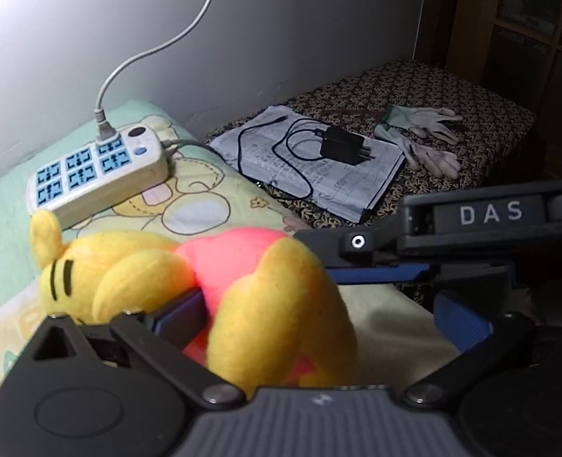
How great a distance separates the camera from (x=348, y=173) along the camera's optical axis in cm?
53.0

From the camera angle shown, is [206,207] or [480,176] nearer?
[206,207]

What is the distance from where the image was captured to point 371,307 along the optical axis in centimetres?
24.7

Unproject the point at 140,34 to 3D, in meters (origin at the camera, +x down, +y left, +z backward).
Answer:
(-0.285, 0.223, -0.439)

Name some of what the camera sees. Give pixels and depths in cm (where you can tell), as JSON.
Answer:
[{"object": "black charger", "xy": [342, 145], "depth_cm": 54.0}, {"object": "cartoon-print blanket", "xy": [230, 195], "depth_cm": 33.6}, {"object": "pink shirt", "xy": [228, 258]}, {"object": "patterned cover", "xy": [477, 115], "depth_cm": 70.3}, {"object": "white power strip", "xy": [98, 172], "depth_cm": 32.0}]

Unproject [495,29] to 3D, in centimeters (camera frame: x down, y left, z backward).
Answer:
(-64.0, -67.4, -82.6)

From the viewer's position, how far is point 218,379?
0.07 m

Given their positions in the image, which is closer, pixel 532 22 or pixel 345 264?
pixel 345 264

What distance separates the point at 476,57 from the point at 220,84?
881mm

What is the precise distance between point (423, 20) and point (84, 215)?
1.09 m

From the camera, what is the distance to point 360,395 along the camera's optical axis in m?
0.06

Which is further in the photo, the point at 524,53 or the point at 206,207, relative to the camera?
the point at 524,53

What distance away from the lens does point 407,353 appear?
0.22 meters

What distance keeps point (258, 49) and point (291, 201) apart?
324mm

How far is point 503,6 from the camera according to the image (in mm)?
765

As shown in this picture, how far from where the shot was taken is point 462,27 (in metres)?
0.90

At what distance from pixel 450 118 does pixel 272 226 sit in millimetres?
510

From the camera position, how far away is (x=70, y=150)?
0.41m
